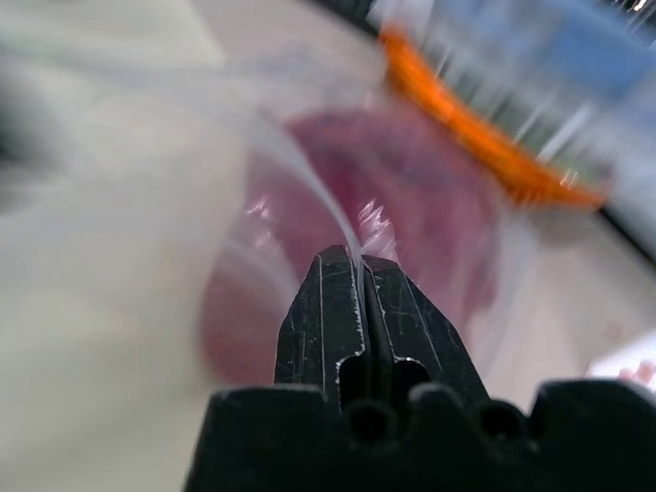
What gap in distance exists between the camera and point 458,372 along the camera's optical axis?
6.3 centimetres

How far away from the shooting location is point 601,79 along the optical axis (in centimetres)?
32.7

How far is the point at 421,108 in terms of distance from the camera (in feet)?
1.071

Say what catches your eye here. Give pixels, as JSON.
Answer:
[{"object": "cap", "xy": [409, 194]}, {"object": "bag", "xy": [297, 194]}]

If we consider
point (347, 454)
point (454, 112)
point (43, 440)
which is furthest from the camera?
point (454, 112)

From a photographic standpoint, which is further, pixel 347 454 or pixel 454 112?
pixel 454 112

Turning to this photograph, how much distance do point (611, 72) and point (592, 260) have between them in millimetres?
191

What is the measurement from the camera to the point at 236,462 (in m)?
0.050

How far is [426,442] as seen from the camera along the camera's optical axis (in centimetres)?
5.3

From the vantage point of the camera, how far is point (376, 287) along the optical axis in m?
0.077

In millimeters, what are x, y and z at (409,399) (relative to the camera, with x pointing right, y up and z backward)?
(13, -23, -60)

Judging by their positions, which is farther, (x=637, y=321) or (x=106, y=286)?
(x=637, y=321)

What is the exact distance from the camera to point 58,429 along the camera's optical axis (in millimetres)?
145

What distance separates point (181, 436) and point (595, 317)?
13.81 inches

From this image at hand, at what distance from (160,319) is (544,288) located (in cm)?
30.9

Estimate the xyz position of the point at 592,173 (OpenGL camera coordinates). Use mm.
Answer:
(240, 64, -358)

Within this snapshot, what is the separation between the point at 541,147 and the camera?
1.207 ft

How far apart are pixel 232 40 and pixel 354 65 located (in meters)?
0.146
